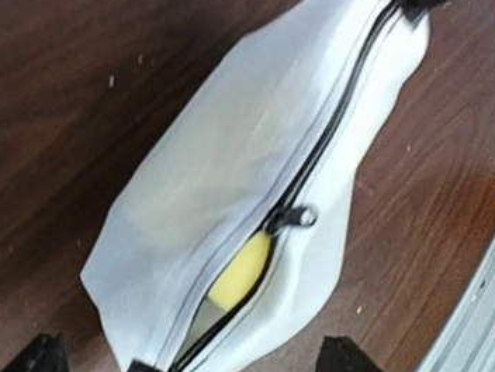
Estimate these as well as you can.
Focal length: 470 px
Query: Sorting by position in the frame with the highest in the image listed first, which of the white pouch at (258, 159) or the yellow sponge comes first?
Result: the white pouch
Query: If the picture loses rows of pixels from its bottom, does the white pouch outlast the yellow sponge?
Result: yes
